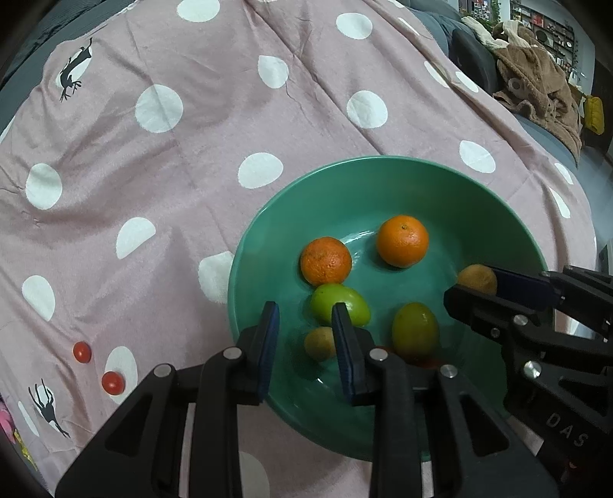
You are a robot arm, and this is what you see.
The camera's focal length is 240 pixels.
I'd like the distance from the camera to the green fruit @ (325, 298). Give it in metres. It's about 0.162 metres away.
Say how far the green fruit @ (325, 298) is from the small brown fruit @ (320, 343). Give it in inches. It comes to 1.2 inches.
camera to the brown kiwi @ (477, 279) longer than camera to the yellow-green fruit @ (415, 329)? no
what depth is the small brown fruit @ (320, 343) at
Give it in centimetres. 14.6 centimetres from the camera.
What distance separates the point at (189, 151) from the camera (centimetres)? The depth is 28.0 centimetres.
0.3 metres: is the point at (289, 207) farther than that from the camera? no
